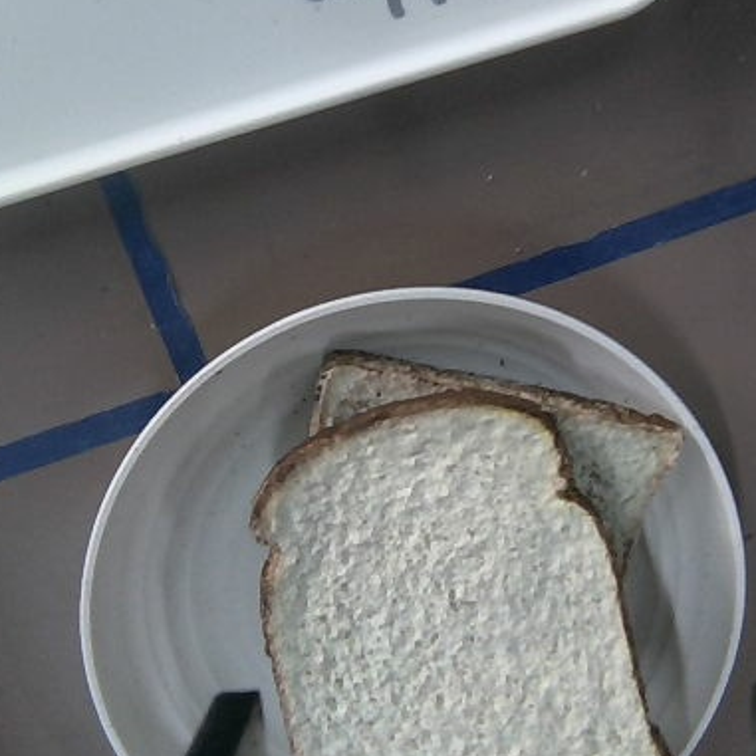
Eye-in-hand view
- I need the approach-axis distance from the fingertips to the round off-white plate at <173, 633>.
A: 16 mm B: 32 mm C: 124 mm D: 63 mm
- C
- In this wrist-cam shot, is the round off-white plate at <173, 633> on the left or the right side of the fingers?
A: right B: left
- B
- Sideways, where's the bread at <455, 667> compared to the fingertips? A rough figure will do.
- 6 mm to the left
- How far in the gripper's pointing direction does the bread at <455, 667> lie beyond the fingertips?
A: 95 mm B: 170 mm C: 301 mm
- A
